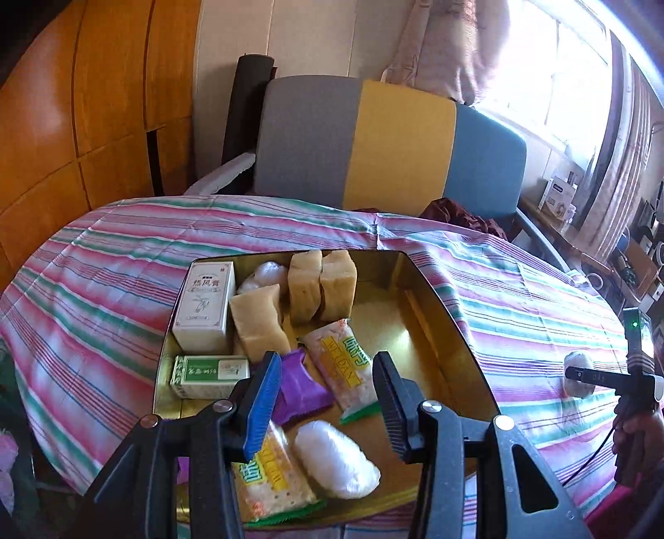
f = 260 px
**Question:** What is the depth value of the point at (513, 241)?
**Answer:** 116.6 cm

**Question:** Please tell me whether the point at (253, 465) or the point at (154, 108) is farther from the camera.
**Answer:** the point at (154, 108)

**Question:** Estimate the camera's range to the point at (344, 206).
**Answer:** 96.1 cm

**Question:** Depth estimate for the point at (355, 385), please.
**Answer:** 20.9 cm

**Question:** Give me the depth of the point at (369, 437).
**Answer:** 20.2 cm

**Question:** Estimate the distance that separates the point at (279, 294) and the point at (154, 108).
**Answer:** 115.9 cm

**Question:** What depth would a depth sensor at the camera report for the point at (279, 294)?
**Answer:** 26.8 cm

